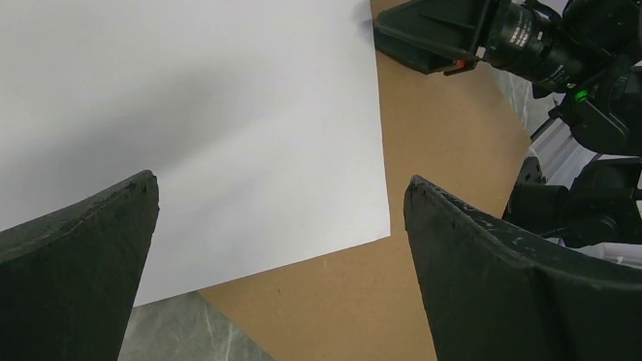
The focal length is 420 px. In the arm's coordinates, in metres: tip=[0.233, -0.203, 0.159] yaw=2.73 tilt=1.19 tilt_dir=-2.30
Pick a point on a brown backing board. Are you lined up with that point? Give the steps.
Brown backing board: pixel (331, 309)
Going straight down, the gripper lands at: (144, 192)
Error right in the image ≈ 0.155 m
Error up in the image ≈ -0.086 m
Image right, in the arm's axes = (cos(yaw), sin(yaw)) = (cos(2.73), sin(2.73)) = (-0.916, 0.400)
Image up, in the arm's axes = (-sin(yaw), cos(yaw)) = (-0.400, -0.916)
Move = error right × image right + error up × image up = 0.155 × (-0.916, 0.400) + (-0.086) × (-0.400, -0.916) = (-0.108, 0.141) m
New position = tip + move = (0.233, -0.203) + (-0.108, 0.141) = (0.125, -0.062) m
Distance to move = √((-0.108)² + 0.141²) = 0.178 m
Lined up (within 0.02 m)? 0.178 ≥ 0.02, so no
